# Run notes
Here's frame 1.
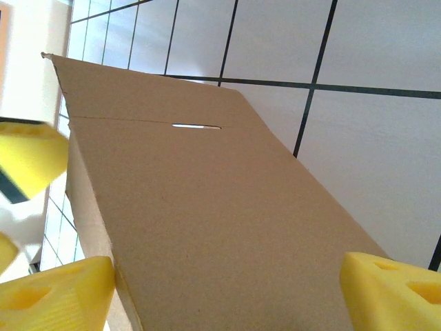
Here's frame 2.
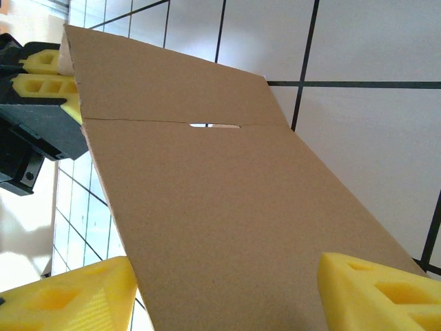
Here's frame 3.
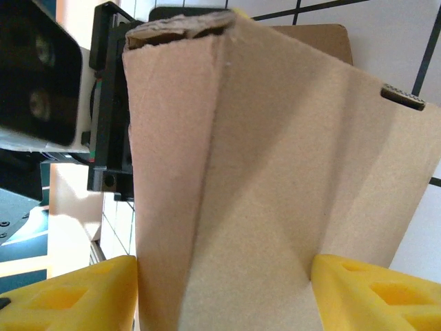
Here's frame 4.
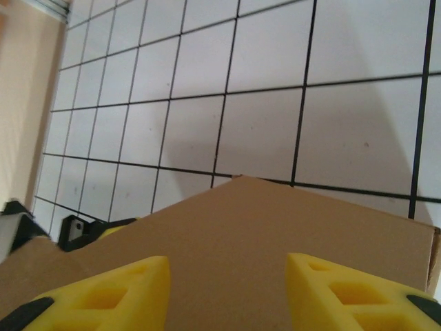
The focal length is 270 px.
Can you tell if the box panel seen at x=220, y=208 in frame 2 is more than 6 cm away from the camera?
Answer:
yes
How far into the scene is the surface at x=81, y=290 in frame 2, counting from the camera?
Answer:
6.8 cm
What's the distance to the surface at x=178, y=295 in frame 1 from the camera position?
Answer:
8.7 cm
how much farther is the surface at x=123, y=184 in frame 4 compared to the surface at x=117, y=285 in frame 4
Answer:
36.1 cm
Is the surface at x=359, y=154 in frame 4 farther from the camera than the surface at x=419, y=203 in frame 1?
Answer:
yes
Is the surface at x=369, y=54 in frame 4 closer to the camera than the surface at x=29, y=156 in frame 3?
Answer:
no
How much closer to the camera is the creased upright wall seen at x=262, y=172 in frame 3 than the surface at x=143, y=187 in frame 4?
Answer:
33.3 cm
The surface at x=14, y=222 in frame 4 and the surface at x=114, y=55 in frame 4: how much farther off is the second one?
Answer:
33.2 cm
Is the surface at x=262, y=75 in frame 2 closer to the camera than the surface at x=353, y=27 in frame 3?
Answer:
no
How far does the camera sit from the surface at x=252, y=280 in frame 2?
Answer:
9.4 cm
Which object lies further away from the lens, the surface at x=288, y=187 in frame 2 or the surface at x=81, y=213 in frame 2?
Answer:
the surface at x=81, y=213 in frame 2
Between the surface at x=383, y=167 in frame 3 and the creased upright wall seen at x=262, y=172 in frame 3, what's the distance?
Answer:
6.8 cm
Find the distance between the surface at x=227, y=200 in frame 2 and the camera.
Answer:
11.8 cm
